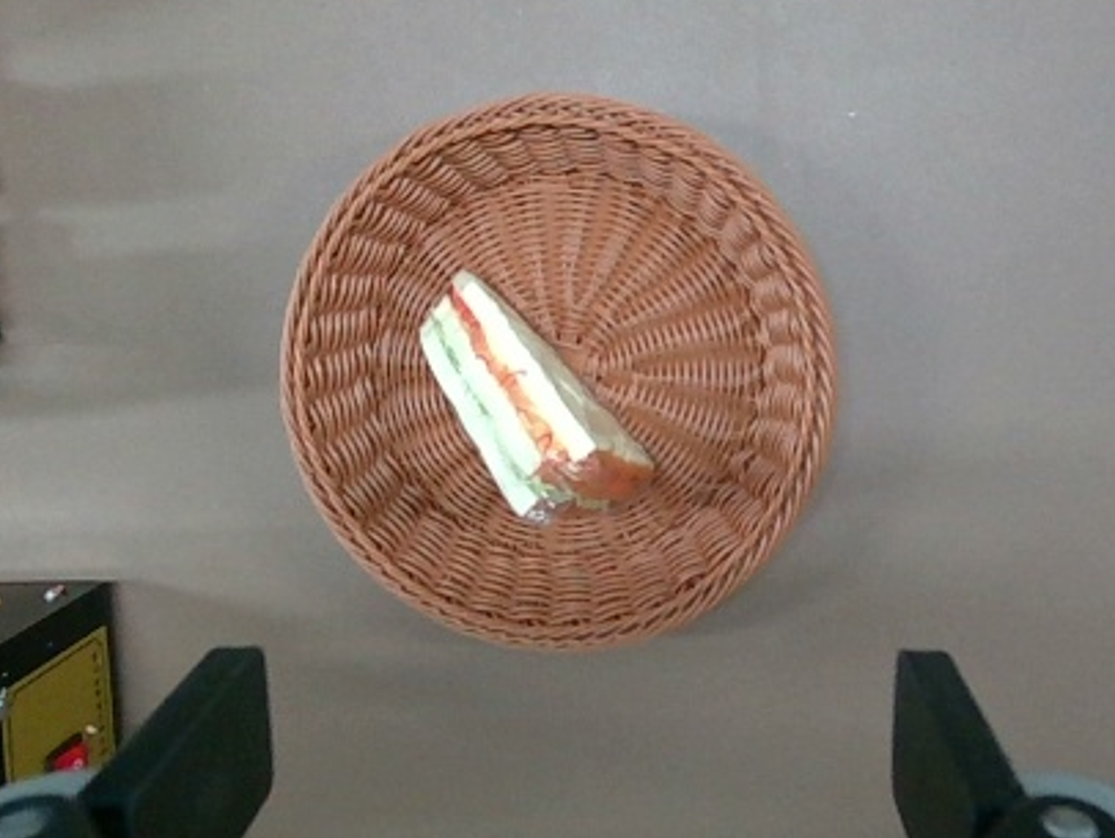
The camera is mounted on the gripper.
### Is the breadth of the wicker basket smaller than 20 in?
yep

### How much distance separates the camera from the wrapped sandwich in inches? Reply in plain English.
Close to 20.2 in.

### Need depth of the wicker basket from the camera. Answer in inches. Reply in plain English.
I'd say 22.8 in.

